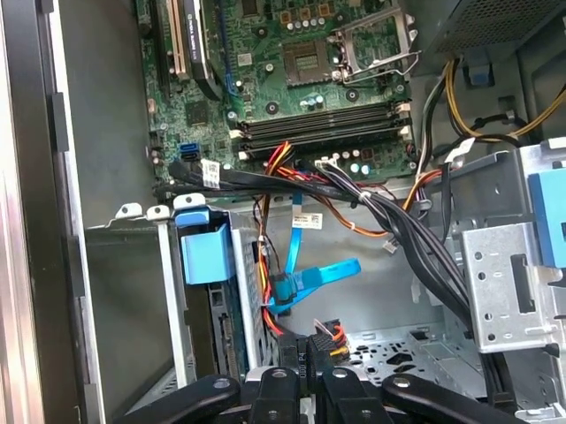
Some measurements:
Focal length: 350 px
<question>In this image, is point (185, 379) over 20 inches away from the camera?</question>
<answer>no</answer>
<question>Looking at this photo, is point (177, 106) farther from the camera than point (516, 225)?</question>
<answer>yes</answer>
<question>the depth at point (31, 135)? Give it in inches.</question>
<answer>approximately 7.0 inches</answer>
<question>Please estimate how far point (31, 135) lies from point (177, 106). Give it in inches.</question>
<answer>approximately 6.9 inches</answer>
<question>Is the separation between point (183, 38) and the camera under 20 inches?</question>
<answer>yes</answer>
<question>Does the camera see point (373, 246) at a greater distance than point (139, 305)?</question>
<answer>yes</answer>
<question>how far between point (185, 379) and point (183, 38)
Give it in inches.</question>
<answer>approximately 11.5 inches</answer>
